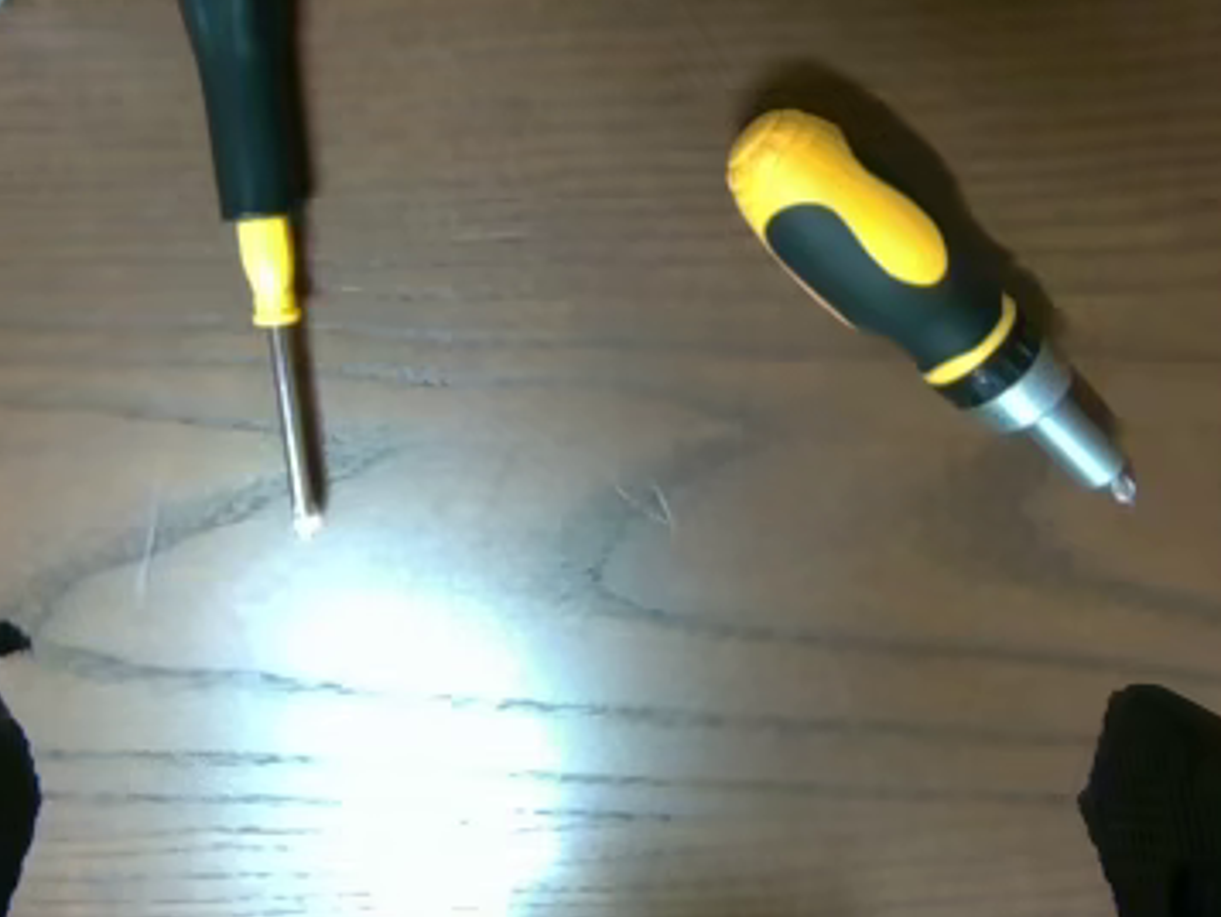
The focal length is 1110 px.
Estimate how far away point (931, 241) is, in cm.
22.1
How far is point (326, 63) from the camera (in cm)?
24.9
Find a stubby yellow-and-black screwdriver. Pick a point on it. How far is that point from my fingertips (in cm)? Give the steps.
Where the fingertips would meet: at (548, 780), depth ≈ 9.5 cm
Stubby yellow-and-black screwdriver: at (860, 244), depth ≈ 21.9 cm
Ahead = object depth - fingertip depth = 21.9 - 9.5 = 12.4 cm
Right of the fingertips ≈ 6.1 cm
Down from the fingertips ≈ -6.0 cm
Straight-line distance = √(ahead² + right² + down²) = √(12.4² + 6.1² + (-6.0)²) = 15.1 cm
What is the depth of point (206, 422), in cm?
26.3
